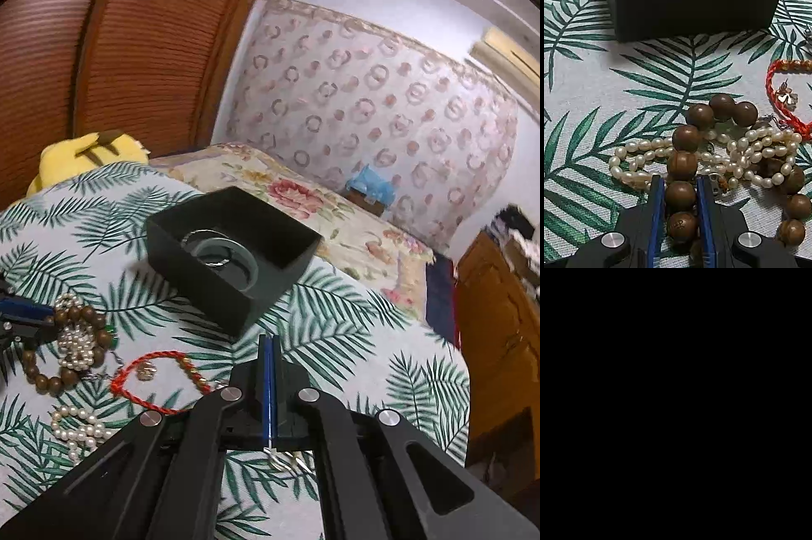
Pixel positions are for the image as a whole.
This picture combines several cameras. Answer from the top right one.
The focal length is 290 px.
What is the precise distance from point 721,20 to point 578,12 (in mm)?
117

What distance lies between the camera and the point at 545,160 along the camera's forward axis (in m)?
0.136

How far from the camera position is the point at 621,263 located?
0.237ft

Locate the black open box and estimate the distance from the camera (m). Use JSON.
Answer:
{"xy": [692, 0], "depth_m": 0.179}

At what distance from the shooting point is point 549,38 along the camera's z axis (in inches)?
7.53

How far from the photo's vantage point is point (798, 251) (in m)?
0.120

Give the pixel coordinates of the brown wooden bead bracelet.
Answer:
[682,164]

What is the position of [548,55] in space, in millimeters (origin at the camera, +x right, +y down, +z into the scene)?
(-90, -53, 181)

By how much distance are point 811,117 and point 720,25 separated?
0.314ft

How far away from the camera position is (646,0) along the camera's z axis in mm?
170

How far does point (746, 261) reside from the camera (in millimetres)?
72

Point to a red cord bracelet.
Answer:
(800,94)

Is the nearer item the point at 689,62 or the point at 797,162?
the point at 797,162

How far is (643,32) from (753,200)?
132 millimetres

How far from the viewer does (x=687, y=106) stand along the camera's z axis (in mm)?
166

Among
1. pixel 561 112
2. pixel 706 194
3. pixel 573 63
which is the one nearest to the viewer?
pixel 706 194

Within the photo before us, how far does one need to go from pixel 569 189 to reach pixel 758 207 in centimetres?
9.0

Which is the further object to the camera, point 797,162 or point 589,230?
point 797,162

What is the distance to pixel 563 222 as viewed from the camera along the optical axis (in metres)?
0.119

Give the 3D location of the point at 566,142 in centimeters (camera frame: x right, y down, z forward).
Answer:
(-5.8, 0.5, 14.3)
